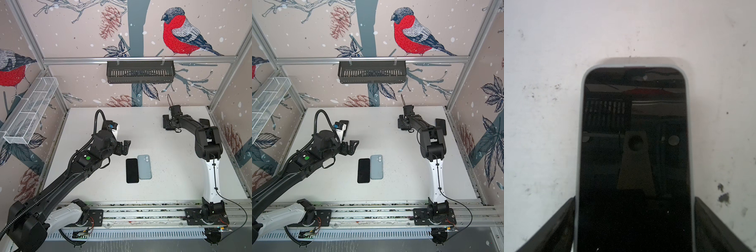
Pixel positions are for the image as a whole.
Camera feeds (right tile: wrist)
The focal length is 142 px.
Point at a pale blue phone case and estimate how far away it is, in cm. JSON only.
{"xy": [581, 131], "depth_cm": 9.2}
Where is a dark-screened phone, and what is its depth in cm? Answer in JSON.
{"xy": [634, 131], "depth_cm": 9.2}
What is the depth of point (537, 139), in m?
0.102
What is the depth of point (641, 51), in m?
0.110
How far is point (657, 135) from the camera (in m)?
0.092
